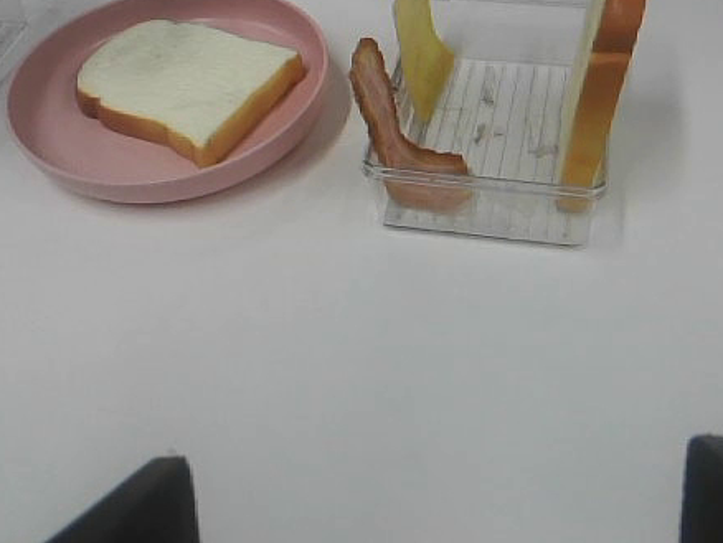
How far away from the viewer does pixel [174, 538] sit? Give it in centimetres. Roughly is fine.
That's 11 centimetres.

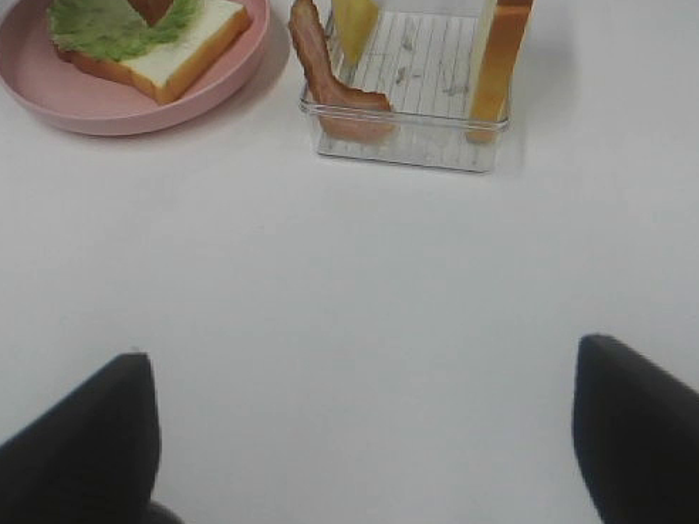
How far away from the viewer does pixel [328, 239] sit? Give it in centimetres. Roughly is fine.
That's 44 centimetres.

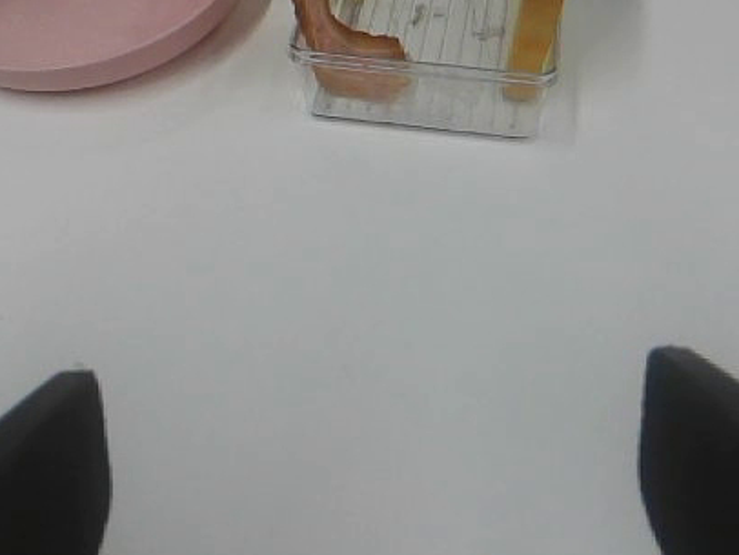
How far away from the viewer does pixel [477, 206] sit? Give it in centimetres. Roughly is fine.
That's 44 centimetres.

